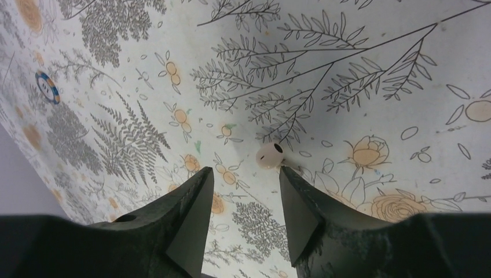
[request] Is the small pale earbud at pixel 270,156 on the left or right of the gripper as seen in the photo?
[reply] Right.
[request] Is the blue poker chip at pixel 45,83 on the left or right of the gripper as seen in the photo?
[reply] Left.
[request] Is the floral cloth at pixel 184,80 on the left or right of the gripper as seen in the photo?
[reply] Left.
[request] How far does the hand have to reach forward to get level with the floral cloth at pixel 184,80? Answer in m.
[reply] 0.062 m.
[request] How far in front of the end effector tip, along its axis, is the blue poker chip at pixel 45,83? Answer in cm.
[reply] 16.2 cm.
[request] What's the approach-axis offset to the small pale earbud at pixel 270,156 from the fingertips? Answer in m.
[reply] 0.013 m.
